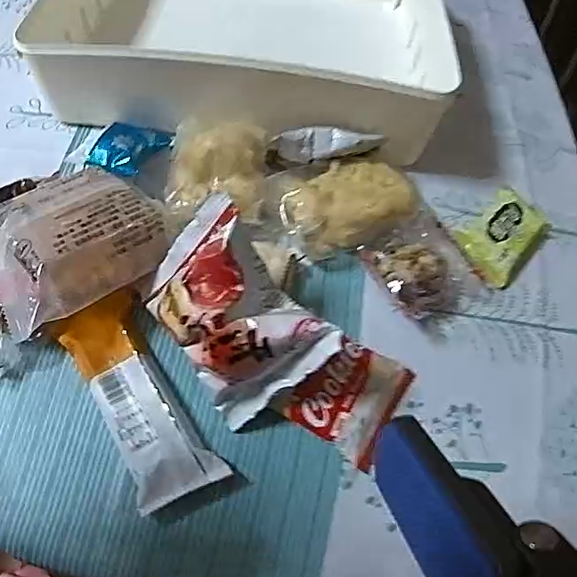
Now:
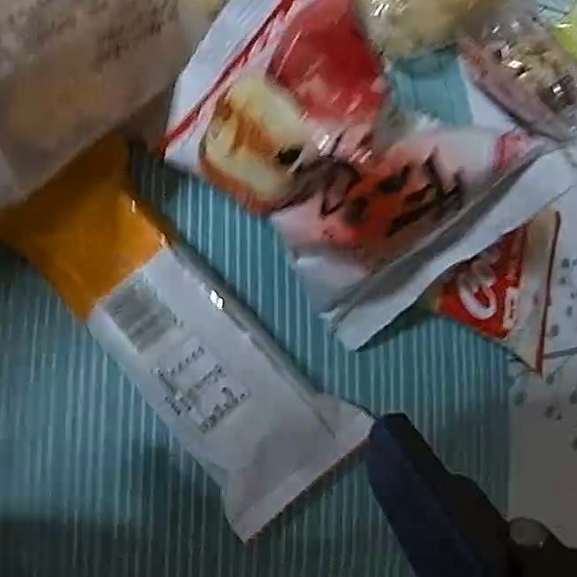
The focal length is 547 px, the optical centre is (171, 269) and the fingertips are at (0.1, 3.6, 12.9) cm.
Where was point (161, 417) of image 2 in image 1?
[115, 440]
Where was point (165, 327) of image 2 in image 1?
[125, 395]
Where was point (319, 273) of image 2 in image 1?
[208, 381]
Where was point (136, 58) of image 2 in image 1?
[136, 253]
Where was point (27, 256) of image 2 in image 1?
[64, 346]
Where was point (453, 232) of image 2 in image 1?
[279, 371]
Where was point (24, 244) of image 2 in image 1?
[63, 339]
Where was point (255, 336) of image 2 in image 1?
[173, 410]
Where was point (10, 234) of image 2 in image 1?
[57, 333]
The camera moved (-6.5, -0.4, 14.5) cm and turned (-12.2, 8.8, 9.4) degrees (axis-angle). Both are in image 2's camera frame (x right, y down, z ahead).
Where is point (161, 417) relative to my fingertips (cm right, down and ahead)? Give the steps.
In image 1: (115, 440)
Lens distortion: small
Without the rotation = (115, 440) rotated by (12.2, -8.8, -9.4) degrees = (52, 335)
Parallax in x = 52 - 161 = -109 px
Pixels from centre = 52 - 171 = -119 px
Depth = (focal length × move right - pixels from centre × move ahead) / parallax = (547 × (-6.5) - (-119) × 14.5) / (-109) = (-3555.5 - (-1725.5)) / (-109) = -1830 / (-109) = 16.8 cm
Right of the camera ≈ -0.3 cm
Down from the camera ≈ 4.7 cm
From the fingertips = (right, down, depth) - fingertips = (-0.3, 4.7, 16.8) - (0.1, 3.6, 12.9) = (-0.4, 1.1, 3.9) cm
Between the fingers? no
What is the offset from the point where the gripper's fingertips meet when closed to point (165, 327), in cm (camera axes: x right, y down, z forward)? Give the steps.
In image 1: (125, 395)
Lens distortion: small
Without the rotation = (125, 395) rotated by (12.2, -8.8, -9.4) degrees = (53, 291)
Parallax in x = 53 - 165 = -112 px
Pixels from centre = 53 - 171 = -118 px
Depth = (focal length × move right - pixels from centre × move ahead) / parallax = (547 × (-6.5) - (-118) × 14.5) / (-112) = (-3555.5 - (-1711)) / (-112) = -1844.5 / (-112) = 16.5 cm
Right of the camera = (x - centre x) × depth / focal length = (165 - 171) × 16.5 / 547 = -0.2 cm
Down from the camera = (y - centre y) × depth / focal length = (327 - 269) × 16.5 / 547 = 1.7 cm
From the fingertips = (right, down, depth) - fingertips = (-0.2, 1.7, 16.5) - (0.1, 3.6, 12.9) = (-0.3, -1.9, 3.6) cm
Between the fingers? no
